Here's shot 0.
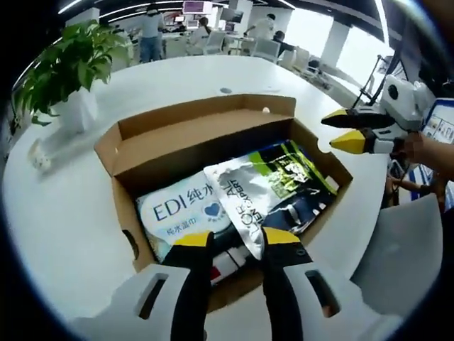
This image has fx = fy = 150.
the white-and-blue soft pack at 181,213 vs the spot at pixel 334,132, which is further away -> the spot at pixel 334,132
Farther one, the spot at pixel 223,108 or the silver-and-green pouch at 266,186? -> the spot at pixel 223,108
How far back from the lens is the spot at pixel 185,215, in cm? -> 14.2 cm
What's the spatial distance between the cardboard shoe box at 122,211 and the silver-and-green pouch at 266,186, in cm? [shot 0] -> 15.9 cm
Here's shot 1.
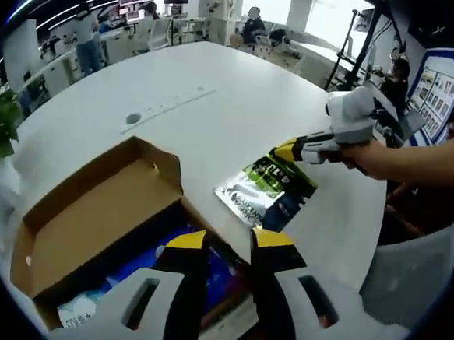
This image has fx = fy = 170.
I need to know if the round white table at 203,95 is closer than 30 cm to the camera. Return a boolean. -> false
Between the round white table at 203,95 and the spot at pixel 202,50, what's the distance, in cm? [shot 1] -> 49.3 cm
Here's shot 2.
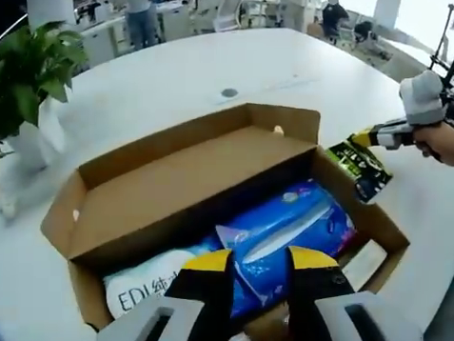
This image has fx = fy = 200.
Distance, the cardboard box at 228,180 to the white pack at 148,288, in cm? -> 12.9 cm
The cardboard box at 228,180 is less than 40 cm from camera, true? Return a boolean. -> true
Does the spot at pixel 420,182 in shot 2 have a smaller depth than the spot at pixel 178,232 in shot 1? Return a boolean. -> false
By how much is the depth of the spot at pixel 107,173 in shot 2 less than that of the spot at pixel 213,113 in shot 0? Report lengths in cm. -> 6.0 cm
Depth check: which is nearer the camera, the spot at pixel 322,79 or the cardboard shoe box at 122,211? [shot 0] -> the cardboard shoe box at 122,211
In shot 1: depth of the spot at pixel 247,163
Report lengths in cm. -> 29.9 cm
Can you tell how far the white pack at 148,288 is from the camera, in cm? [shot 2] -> 14.7 cm
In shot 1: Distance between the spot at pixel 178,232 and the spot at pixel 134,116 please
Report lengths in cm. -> 31.1 cm
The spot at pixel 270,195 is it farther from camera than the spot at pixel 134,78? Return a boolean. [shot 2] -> false
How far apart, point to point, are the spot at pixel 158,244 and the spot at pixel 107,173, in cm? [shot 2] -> 15.7 cm
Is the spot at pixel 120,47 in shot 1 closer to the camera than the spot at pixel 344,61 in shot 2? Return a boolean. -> false
